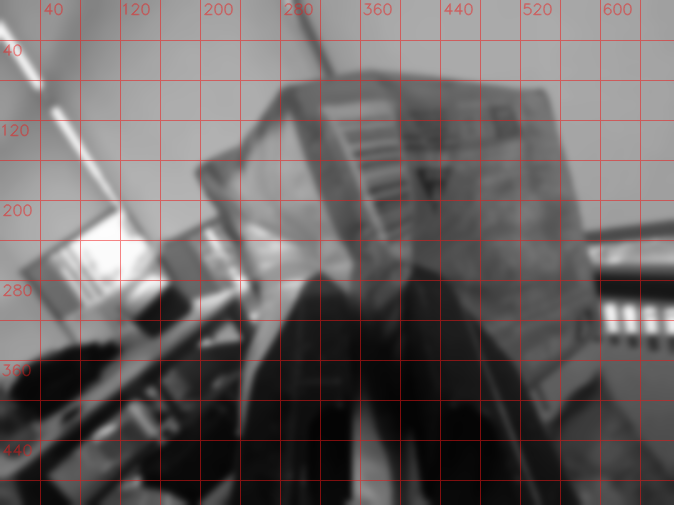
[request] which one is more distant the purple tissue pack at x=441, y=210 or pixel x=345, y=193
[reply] the purple tissue pack at x=441, y=210
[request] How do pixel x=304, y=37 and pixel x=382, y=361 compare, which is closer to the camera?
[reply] pixel x=382, y=361
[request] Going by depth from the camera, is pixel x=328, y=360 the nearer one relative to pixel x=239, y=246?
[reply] yes
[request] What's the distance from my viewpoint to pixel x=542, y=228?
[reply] approximately 13.1 cm
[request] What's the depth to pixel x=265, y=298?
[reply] approximately 12.8 cm
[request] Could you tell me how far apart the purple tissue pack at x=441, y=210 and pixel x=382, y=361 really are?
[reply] approximately 4.4 cm
